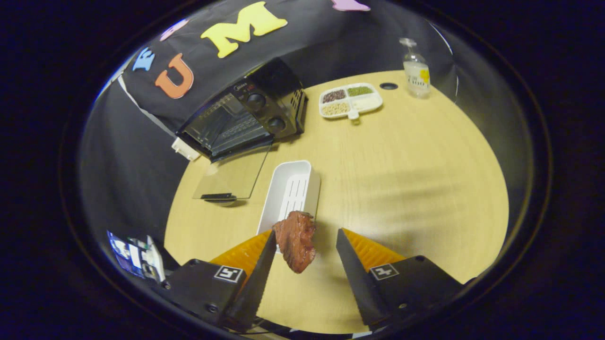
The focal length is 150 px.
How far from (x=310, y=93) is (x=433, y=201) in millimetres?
506

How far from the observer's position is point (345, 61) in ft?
1.438

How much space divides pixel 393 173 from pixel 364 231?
10.4 centimetres

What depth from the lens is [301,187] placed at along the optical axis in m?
0.251

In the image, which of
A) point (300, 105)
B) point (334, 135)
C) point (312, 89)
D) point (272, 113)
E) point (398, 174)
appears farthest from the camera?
point (312, 89)

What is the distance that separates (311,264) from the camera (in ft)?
0.553

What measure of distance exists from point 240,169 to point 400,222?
1.222 feet

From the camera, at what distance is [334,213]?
20.2cm

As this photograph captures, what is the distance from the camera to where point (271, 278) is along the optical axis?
17.2cm

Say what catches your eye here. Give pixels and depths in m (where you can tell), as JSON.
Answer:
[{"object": "oven", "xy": [246, 118], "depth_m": 0.452}, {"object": "round wooden table", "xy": [402, 179], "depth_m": 0.183}, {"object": "white tray", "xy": [290, 193], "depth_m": 0.250}, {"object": "bottle", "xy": [415, 71]}]

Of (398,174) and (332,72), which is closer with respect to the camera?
(398,174)

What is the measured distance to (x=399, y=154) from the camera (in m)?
0.208

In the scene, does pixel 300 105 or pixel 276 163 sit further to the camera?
pixel 300 105

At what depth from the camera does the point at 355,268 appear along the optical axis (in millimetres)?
80

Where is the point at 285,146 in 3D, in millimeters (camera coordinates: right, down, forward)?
(-50, -68, 347)

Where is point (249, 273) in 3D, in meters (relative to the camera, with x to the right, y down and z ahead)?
(-0.035, 0.071, 0.067)

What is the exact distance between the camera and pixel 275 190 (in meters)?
0.238

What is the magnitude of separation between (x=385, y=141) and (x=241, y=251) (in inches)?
10.55
